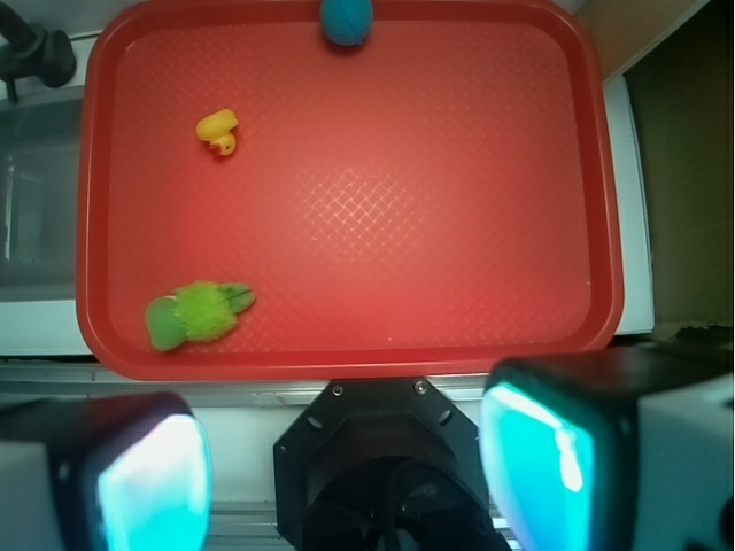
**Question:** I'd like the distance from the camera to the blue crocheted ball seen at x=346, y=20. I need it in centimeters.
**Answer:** 27.9 cm

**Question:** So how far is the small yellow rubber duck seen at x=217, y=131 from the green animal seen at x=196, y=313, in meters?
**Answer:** 0.137 m

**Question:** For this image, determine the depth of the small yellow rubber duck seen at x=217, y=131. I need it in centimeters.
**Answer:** 28.0 cm

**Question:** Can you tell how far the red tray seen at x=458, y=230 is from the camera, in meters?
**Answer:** 0.293 m

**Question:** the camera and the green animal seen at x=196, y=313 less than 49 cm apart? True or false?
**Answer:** true

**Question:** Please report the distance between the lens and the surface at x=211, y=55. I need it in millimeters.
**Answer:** 296 mm

